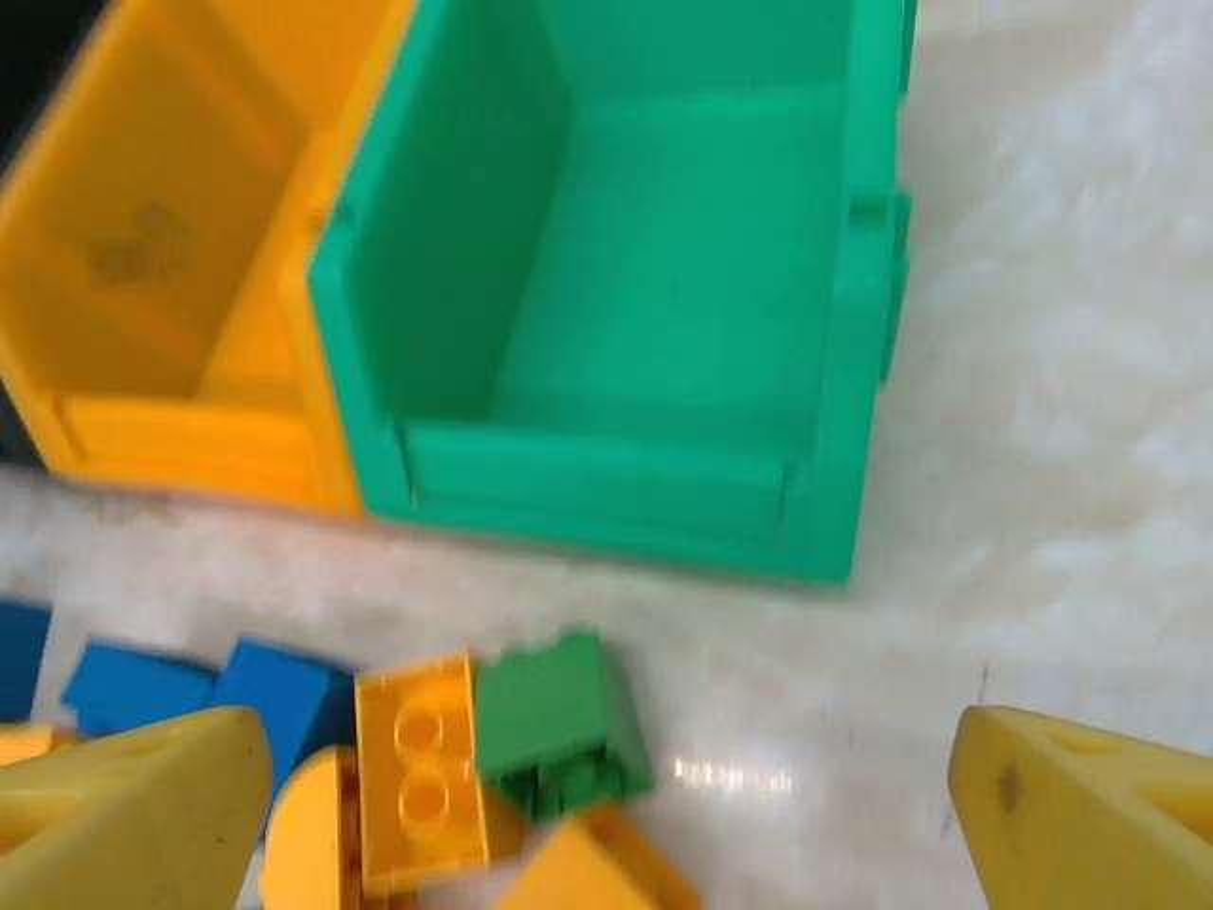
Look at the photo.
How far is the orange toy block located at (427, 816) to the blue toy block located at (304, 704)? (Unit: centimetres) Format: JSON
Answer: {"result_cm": 4.0}
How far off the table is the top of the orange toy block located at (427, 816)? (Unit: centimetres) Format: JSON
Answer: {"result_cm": 2.4}
